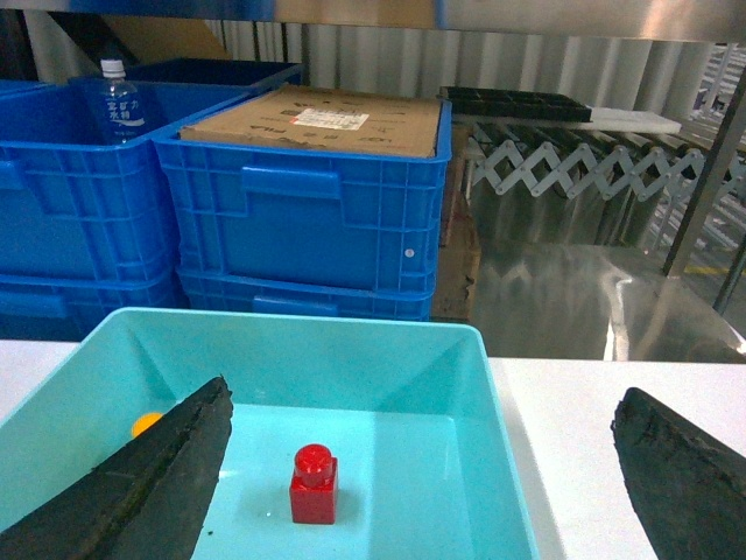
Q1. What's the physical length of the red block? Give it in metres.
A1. Approx. 0.060 metres.

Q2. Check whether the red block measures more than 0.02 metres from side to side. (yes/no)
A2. Yes.

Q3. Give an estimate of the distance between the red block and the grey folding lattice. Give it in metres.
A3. Approx. 1.330 metres.

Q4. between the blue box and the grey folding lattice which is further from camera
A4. The grey folding lattice.

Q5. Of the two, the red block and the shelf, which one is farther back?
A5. The shelf.

